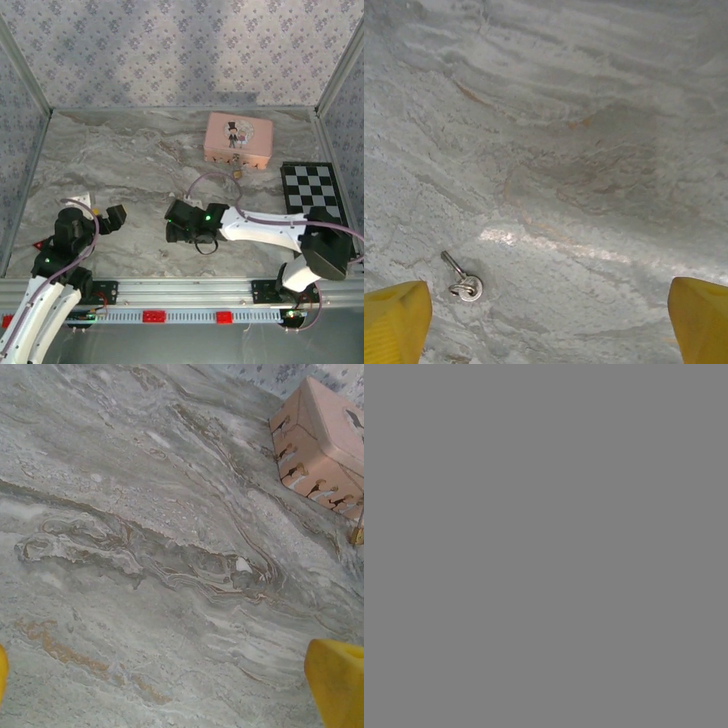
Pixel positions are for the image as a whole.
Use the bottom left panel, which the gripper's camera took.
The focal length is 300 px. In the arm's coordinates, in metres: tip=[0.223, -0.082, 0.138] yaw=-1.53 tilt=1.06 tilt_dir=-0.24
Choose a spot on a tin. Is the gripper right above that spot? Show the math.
Tin: at (328, 447)
Spot straight below the gripper: (66, 692)
Gap right in the picture: about 0.277 m
Gap up in the picture: about 0.290 m
Picture right, in the arm's axes = (cos(yaw), sin(yaw)) = (cos(-1.53), sin(-1.53)) = (0.041, -0.999)
Picture up, in the arm's axes = (-sin(yaw), cos(yaw)) = (0.999, 0.041)
Move = gap right * picture right + gap up * picture up = 0.277 * (0.041, -0.999) + 0.290 * (0.999, 0.041) = (0.301, -0.265) m
Target = tip + move = (0.223, -0.082) + (0.301, -0.265) = (0.524, -0.347) m
Length of the move = sqrt(0.301^2 + (-0.265)^2) = 0.401 m
Lined up (within 0.02 m)? 0.401 >= 0.02, so no
